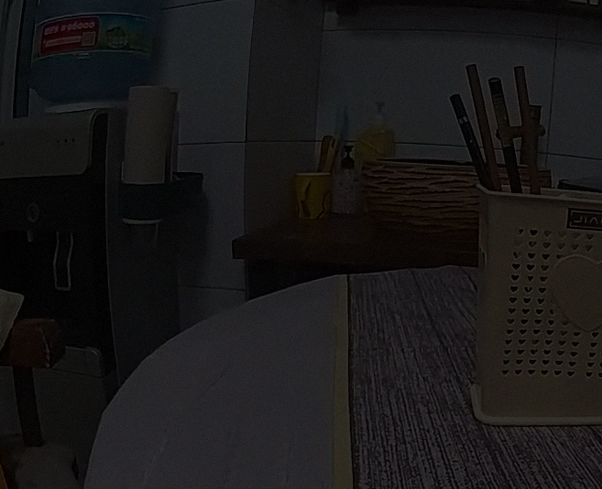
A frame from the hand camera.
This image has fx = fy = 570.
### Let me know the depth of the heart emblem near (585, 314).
The camera is separated from the heart emblem near (585, 314) by 31.2 cm.

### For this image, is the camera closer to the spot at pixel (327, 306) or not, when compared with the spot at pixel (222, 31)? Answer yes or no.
Yes.

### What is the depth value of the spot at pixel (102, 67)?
Measured from the camera, the spot at pixel (102, 67) is 97.0 cm away.

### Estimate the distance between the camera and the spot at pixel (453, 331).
The distance between the lens and the spot at pixel (453, 331) is 51.9 cm.

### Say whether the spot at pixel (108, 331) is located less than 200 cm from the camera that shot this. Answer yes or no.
Yes.

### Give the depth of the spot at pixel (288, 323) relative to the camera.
Measured from the camera, the spot at pixel (288, 323) is 54.9 cm away.

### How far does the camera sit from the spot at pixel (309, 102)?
The depth at the spot at pixel (309, 102) is 138.3 cm.

